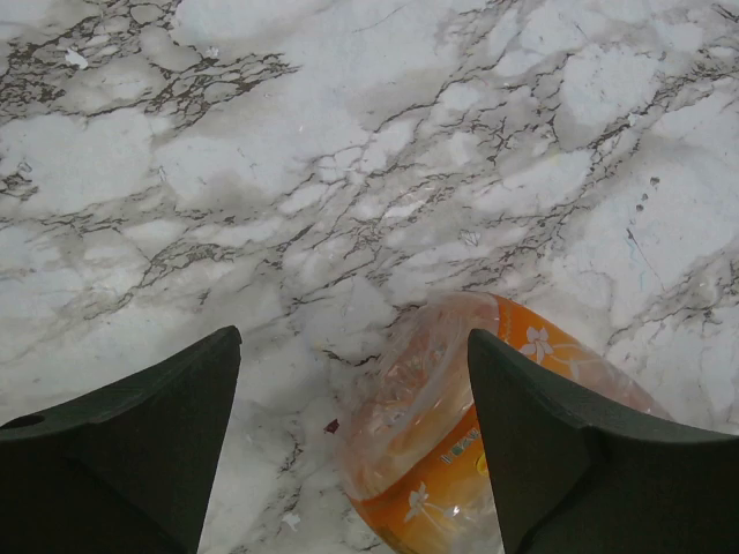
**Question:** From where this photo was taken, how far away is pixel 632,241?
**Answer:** ~25.4 centimetres

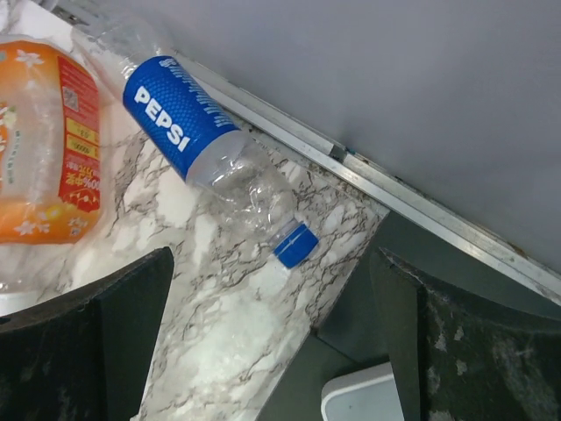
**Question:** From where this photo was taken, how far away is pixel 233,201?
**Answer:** ~27.5 centimetres

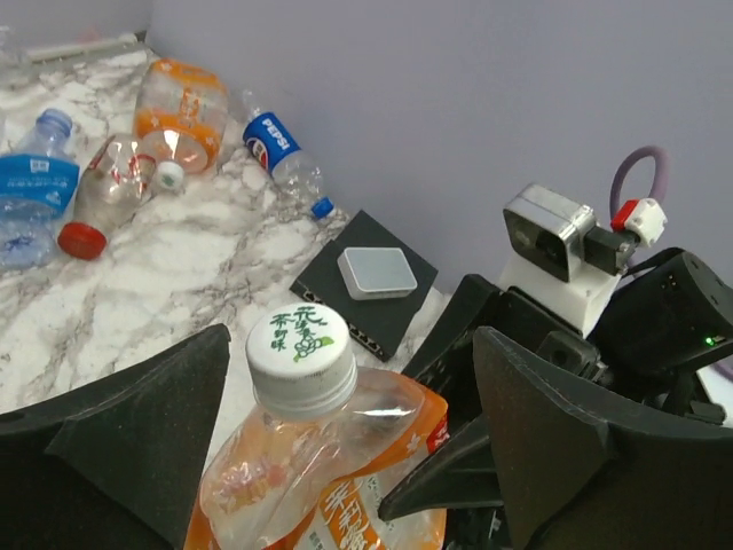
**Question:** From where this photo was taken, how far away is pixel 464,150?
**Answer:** ~62.3 centimetres

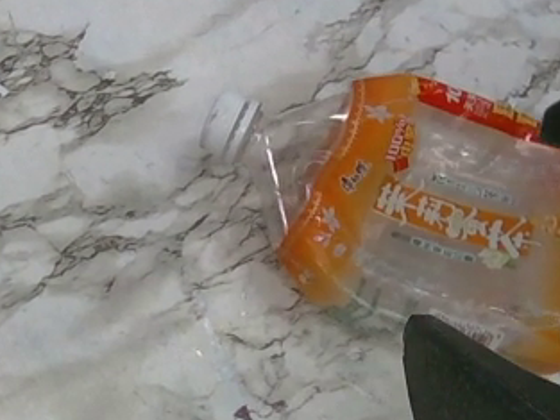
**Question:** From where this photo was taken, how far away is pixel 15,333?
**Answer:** ~30.1 centimetres

